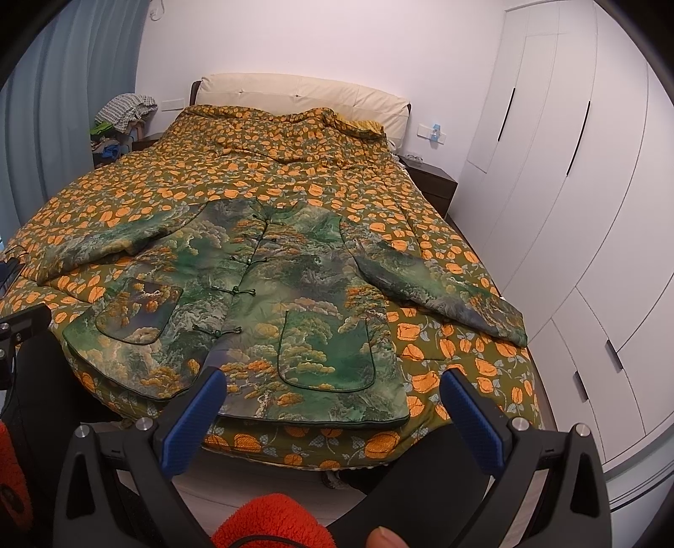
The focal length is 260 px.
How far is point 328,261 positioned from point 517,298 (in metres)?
1.314

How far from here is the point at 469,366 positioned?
1.379 ft

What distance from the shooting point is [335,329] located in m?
0.420

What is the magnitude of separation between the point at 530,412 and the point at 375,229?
2.065ft

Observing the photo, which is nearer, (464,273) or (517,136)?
(464,273)

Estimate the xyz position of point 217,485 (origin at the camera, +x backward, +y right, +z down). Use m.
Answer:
(-0.573, -0.355, 0.607)

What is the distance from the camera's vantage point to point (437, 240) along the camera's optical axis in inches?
29.67

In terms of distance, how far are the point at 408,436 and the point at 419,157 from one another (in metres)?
2.254

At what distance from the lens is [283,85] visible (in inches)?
57.76

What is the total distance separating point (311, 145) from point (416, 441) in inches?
61.70

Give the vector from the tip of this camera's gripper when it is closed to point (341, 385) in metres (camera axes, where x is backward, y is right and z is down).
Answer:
(-0.212, 0.013, 0.095)

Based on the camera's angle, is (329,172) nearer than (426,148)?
Yes

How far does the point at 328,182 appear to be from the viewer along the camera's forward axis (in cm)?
100.9

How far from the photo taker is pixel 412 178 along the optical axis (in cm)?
176.3

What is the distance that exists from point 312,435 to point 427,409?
17.6cm

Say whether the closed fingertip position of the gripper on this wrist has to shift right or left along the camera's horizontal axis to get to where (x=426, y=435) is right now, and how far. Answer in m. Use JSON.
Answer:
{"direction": "right", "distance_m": 0.141}

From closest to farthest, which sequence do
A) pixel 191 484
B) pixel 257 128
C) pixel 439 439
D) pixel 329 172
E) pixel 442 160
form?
pixel 439 439 → pixel 191 484 → pixel 329 172 → pixel 257 128 → pixel 442 160

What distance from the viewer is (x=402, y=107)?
5.119ft

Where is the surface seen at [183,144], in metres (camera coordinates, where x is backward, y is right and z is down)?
(-1.281, -0.965, -0.943)

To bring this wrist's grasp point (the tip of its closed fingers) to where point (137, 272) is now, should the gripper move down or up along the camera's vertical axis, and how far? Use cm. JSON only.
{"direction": "up", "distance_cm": 7.1}

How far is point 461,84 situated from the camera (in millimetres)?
1474

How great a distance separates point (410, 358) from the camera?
1.442 ft

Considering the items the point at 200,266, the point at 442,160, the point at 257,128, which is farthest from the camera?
the point at 442,160

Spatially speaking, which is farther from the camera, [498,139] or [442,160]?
[442,160]

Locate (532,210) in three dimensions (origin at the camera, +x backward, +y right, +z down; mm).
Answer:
(-1146, 1200, -472)

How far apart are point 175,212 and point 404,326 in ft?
2.156

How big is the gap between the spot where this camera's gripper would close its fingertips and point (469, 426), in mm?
74
